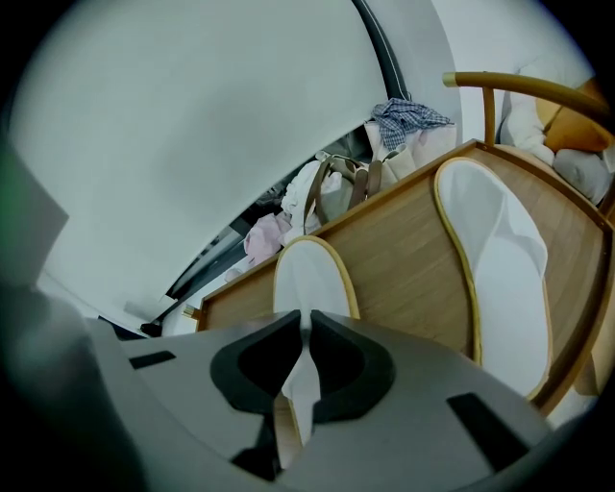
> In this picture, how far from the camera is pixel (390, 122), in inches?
14.7 in.
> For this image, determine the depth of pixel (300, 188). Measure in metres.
0.480 m.
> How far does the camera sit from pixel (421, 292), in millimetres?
112 mm.
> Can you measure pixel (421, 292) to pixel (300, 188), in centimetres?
45.3 cm.
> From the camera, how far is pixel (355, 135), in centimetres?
62.7 cm.
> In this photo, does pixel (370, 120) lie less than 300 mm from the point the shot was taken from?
No.
